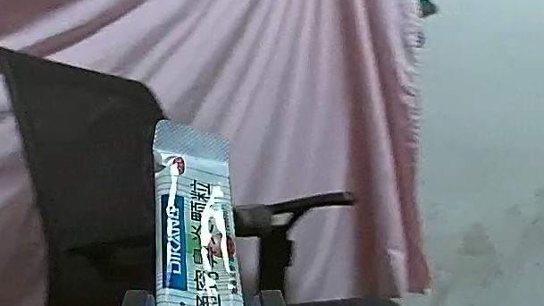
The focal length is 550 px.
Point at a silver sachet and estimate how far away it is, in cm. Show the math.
Position in the image: (196, 261)
Endpoints: (158, 271), (238, 263)
Span in pixels = √((238 − 158)² + (271 − 263)²) = 80 px
Real span ≈ 2.1 cm
Depth = focal length × real span ÷ span in pixels = 550 × 2.1 ÷ 80 = 14.4 cm
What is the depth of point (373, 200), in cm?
114.9
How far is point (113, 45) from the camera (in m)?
1.142
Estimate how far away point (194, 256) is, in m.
0.136
